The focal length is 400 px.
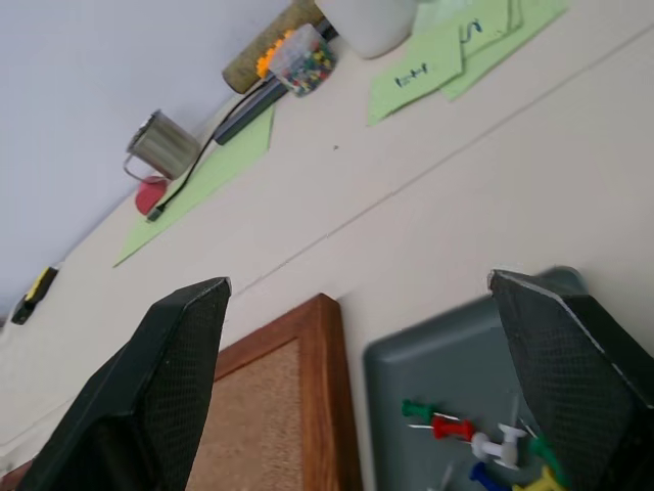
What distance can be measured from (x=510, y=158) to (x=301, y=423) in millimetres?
163

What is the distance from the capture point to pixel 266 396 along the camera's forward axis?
0.672 feet

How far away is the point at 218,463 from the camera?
0.203m

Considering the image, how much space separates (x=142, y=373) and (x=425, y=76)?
285 mm

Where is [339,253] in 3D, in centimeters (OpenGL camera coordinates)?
(1.2, -0.4, -24.8)

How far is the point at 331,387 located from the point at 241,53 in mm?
507

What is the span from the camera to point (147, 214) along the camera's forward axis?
0.581 meters

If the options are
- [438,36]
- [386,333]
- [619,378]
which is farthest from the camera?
[438,36]

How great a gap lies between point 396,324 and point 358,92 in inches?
9.23

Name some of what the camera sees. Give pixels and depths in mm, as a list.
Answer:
- pushpins (480, 446): 134 mm

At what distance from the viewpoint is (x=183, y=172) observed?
1.914 ft

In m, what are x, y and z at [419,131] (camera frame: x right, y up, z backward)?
(0.065, 0.076, -0.263)

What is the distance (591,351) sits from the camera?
2.53 inches

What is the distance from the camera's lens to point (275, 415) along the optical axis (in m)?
0.194

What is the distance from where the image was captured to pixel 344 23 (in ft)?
1.138

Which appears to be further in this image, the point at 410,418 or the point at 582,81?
the point at 582,81

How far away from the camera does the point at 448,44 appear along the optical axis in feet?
0.935

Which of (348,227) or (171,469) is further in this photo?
(348,227)
